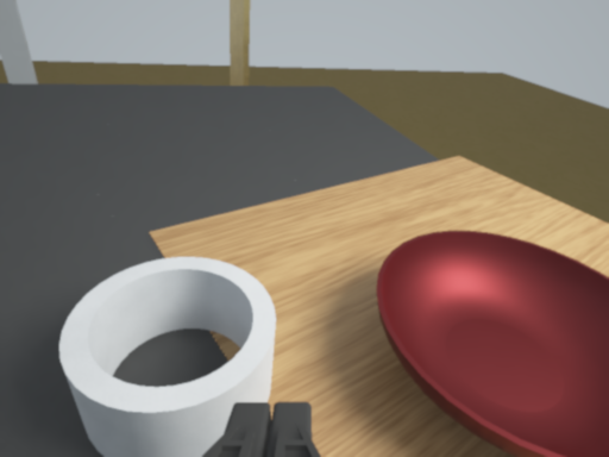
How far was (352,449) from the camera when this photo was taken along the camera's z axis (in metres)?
0.198

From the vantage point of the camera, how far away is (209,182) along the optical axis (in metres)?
0.420

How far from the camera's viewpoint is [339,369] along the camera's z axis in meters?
0.236

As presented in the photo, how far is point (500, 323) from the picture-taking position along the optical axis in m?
0.276

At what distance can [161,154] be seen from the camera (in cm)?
46.8

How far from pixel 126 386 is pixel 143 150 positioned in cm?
36.6

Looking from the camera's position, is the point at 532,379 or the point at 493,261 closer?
the point at 532,379

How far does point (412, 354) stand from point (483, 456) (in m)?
0.059

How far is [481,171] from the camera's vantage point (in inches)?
20.11

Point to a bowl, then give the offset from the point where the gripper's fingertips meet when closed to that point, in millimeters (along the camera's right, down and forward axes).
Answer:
(503, 339), offset (140, 22, 156)

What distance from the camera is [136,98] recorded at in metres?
0.635

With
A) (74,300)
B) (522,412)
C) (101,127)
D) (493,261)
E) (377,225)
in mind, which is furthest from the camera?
(101,127)

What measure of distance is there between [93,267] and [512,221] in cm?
38.6

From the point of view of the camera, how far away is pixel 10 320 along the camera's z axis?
24.5 cm

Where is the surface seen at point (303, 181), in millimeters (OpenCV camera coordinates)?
(-1, -52, 443)

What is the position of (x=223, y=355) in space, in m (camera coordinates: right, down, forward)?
(-0.049, 0.076, 0.239)

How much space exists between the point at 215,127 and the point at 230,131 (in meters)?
0.023

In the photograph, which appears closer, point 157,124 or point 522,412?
point 522,412
